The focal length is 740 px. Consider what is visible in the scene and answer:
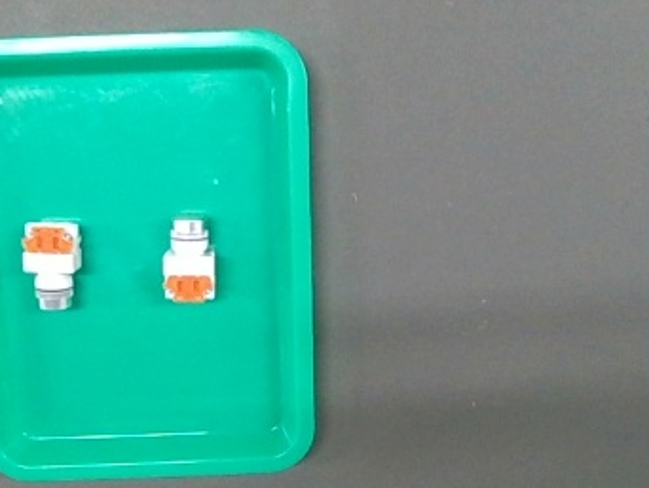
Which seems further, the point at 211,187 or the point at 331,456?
the point at 331,456

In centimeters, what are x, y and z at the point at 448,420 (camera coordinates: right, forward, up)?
(10.3, 60.6, -14.7)

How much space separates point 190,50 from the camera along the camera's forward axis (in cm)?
52.5

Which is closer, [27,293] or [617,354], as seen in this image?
[27,293]

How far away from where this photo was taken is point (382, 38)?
557mm

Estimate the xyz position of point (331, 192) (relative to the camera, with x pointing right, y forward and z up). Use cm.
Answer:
(0.4, 57.0, 3.8)

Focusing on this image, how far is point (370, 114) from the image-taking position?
56.4cm

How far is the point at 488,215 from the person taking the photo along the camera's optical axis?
58.3 centimetres

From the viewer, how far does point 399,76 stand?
56.2cm

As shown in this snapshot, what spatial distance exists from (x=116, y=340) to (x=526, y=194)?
1.111 feet

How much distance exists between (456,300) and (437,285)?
0.79 inches

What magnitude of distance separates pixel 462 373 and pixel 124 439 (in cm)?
28.1

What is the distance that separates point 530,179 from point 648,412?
0.737 feet

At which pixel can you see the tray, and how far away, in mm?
(129,378), 576 mm

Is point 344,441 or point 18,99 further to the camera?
point 344,441

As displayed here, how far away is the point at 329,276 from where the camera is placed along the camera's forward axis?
57.9 centimetres

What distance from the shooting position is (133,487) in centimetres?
59.1

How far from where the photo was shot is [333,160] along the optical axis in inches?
22.30
